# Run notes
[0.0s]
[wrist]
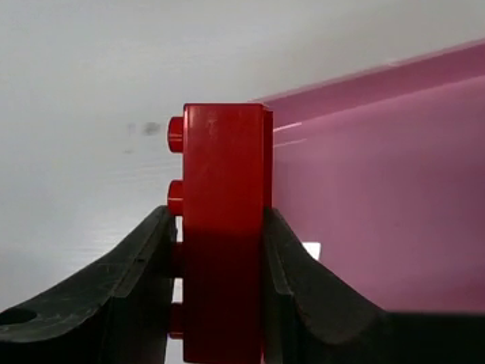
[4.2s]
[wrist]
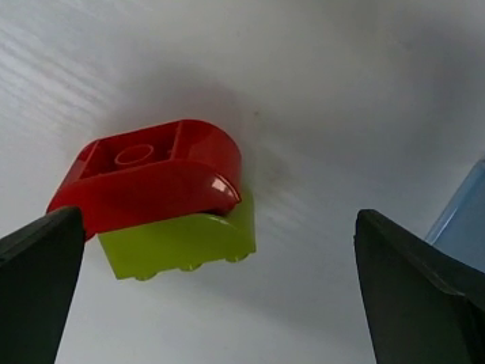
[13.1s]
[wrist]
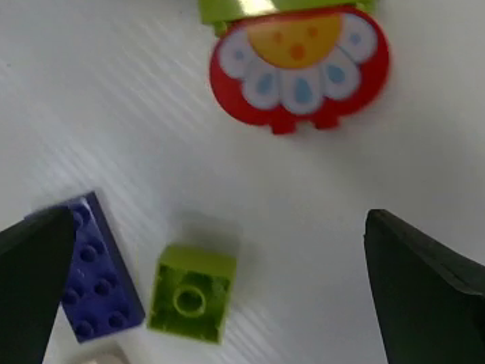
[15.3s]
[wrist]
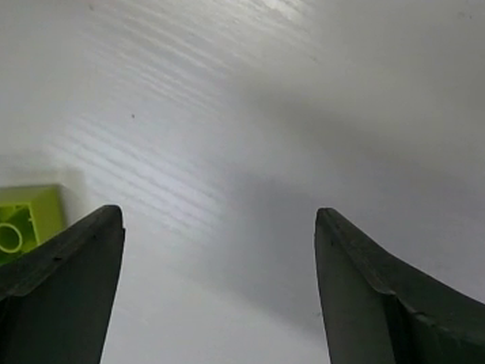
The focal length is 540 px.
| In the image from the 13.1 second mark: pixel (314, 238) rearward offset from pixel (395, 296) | 0.11 m. |
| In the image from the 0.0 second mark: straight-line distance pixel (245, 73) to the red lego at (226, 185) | 0.21 m. |
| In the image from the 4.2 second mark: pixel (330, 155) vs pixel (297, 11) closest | Pixel (297, 11). |
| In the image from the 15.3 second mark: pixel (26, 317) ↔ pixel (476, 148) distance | 0.17 m. |
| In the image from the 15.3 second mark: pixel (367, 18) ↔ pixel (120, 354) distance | 0.18 m. |
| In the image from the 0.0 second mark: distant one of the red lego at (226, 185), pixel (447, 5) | Pixel (447, 5). |
